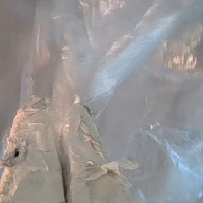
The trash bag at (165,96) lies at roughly 0.461 metres from the camera.
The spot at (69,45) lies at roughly 0.442 metres from the camera.
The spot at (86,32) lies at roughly 0.437 metres from the camera.
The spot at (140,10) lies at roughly 0.420 metres from the camera.
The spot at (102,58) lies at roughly 0.446 metres from the camera.
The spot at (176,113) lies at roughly 0.459 metres from the camera.
